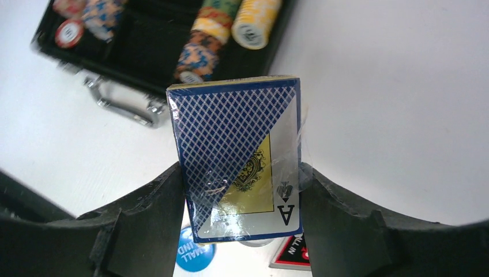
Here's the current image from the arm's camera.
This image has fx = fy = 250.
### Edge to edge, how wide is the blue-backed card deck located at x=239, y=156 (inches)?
2.4 in

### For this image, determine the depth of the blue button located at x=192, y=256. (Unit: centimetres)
28.0 cm

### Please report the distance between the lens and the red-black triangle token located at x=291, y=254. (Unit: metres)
0.259 m

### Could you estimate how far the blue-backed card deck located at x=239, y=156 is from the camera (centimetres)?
12.5 cm

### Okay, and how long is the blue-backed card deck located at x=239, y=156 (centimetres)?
8.7 cm

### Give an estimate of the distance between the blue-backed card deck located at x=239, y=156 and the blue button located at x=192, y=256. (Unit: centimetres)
20.6 cm

